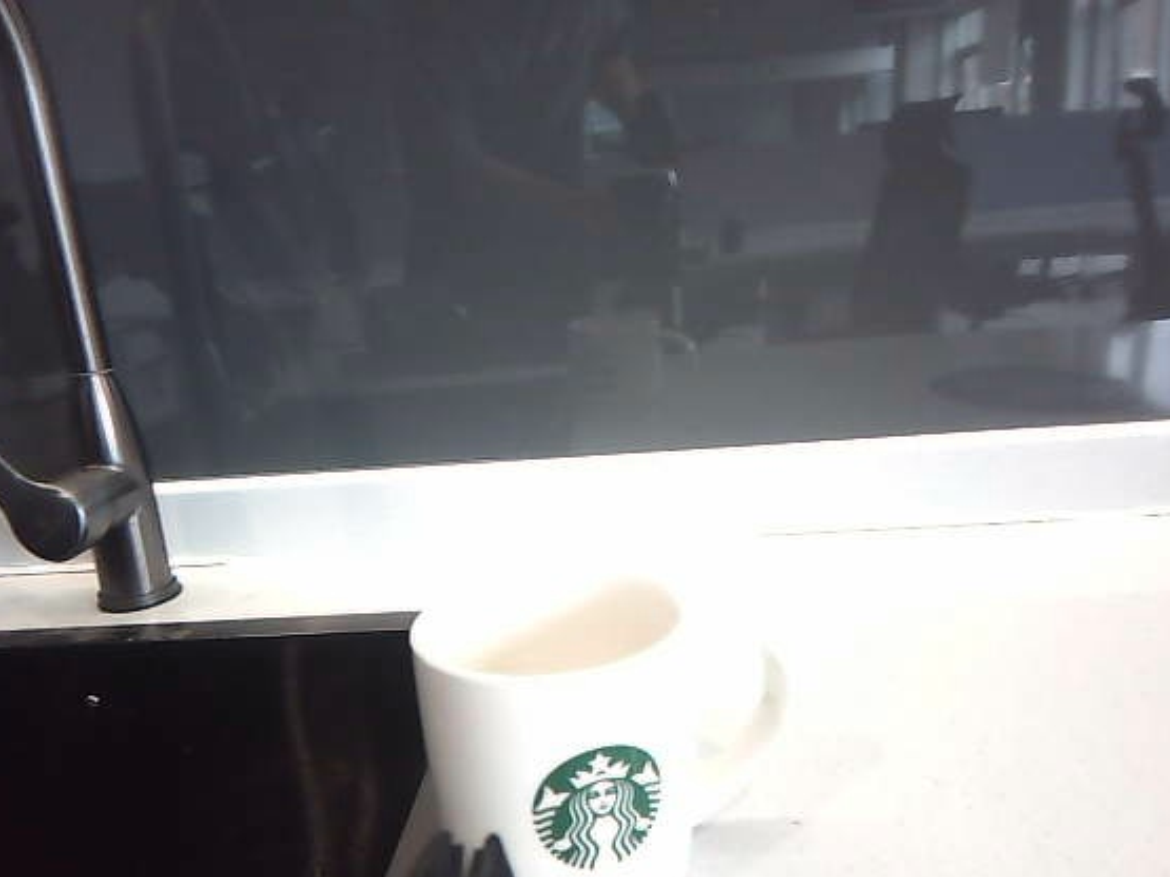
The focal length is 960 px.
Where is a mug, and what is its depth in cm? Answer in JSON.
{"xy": [576, 696], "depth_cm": 25.4}
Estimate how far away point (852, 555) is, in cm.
56.4
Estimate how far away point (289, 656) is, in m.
0.504
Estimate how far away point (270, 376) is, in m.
0.626
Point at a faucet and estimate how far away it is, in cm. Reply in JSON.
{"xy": [98, 507], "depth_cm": 52.5}
